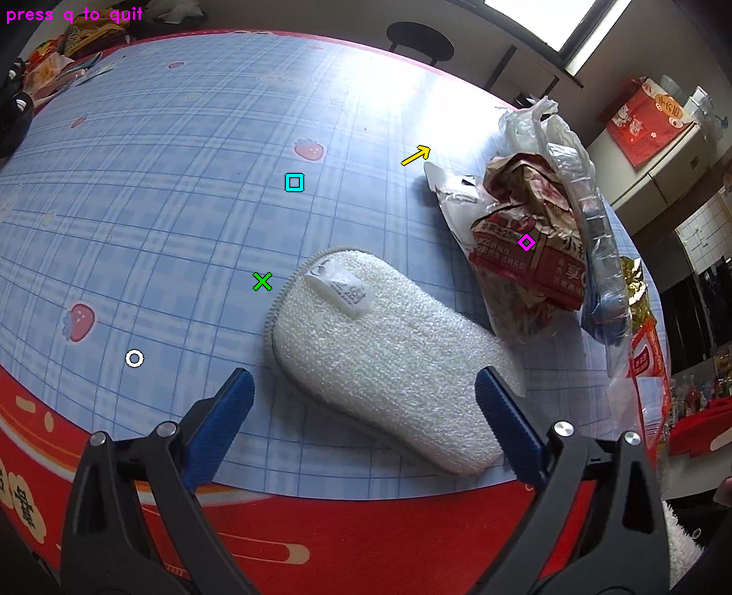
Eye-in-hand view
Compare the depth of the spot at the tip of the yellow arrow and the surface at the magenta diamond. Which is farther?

The spot at the tip of the yellow arrow

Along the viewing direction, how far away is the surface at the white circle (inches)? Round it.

~4 inches

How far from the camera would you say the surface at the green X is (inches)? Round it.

~6 inches

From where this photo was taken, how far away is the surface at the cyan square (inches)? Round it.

~7 inches

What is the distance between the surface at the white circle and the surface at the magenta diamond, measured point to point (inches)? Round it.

~9 inches

